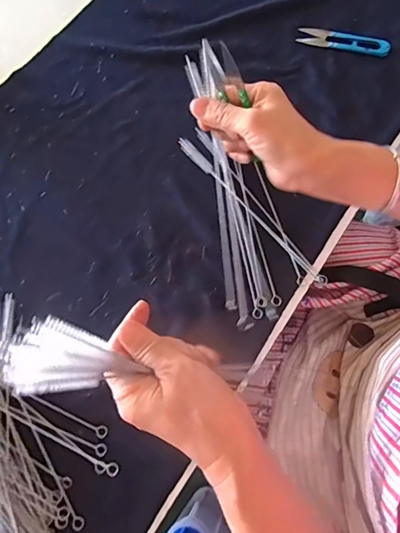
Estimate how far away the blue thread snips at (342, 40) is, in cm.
59.6
